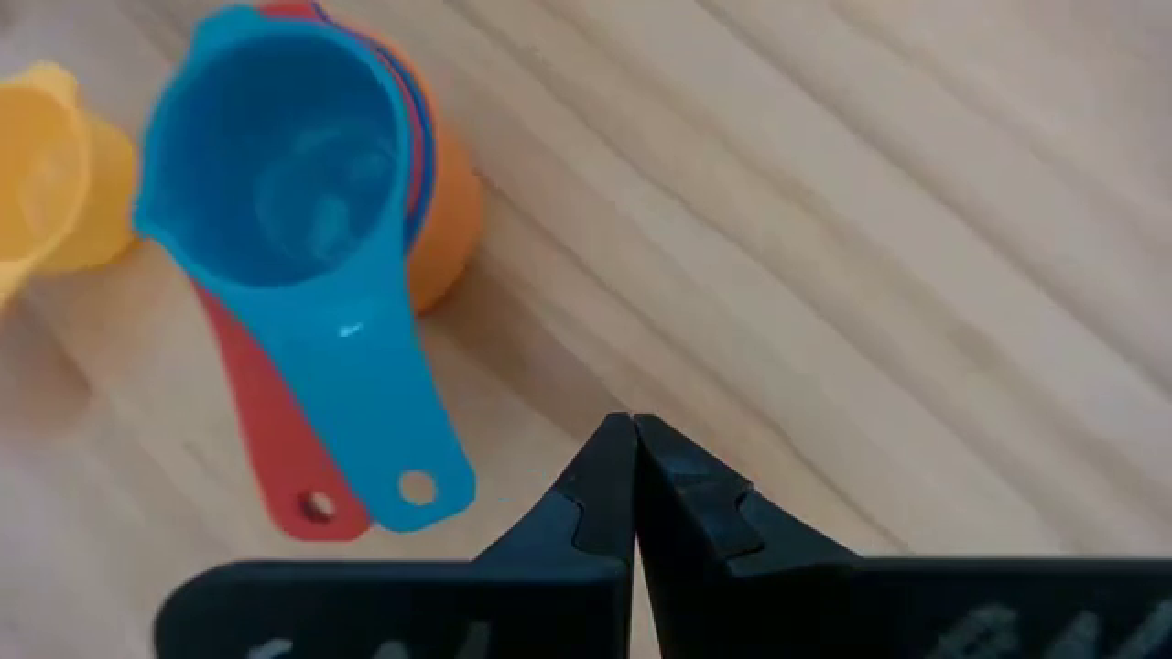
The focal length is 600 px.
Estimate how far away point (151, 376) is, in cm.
22.7
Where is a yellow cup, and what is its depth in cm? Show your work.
Position in the image: (66, 154)
Edges: (68, 74), (68, 270)
Size in the image = 270 − 74 = 196 px
Real size ≈ 6.8 cm
Distance = focal length × real size ÷ size in the image = 600 × 6.8 ÷ 196 = 20.8 cm
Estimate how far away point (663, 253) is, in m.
0.20
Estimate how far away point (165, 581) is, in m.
0.22
